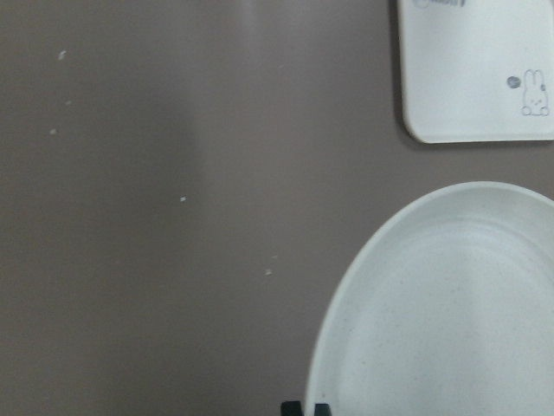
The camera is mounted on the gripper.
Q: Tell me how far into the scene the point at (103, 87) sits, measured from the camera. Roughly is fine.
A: 369 millimetres
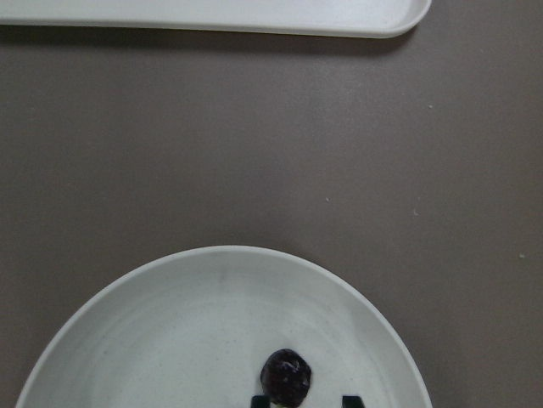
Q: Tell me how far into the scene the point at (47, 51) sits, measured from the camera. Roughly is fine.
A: 237 millimetres
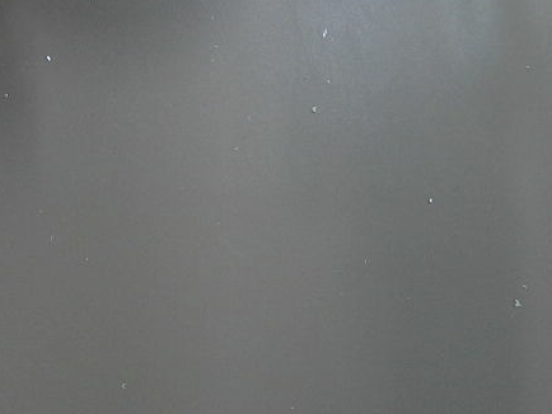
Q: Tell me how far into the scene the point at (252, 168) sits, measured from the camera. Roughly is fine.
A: 404 millimetres
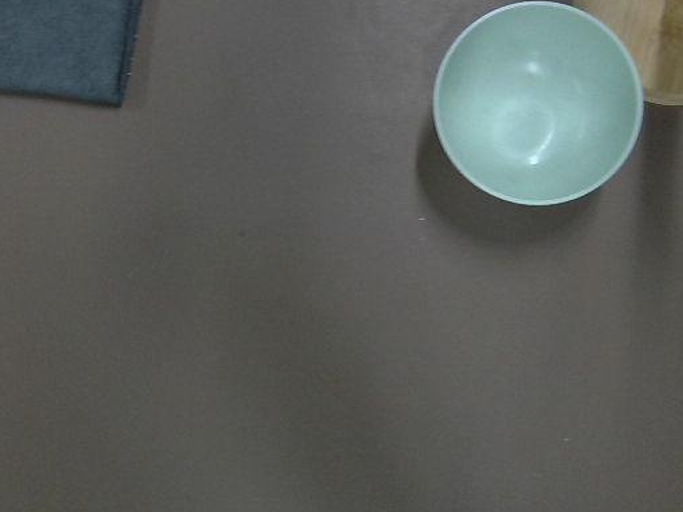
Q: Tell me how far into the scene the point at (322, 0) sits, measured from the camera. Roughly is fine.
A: 460 millimetres
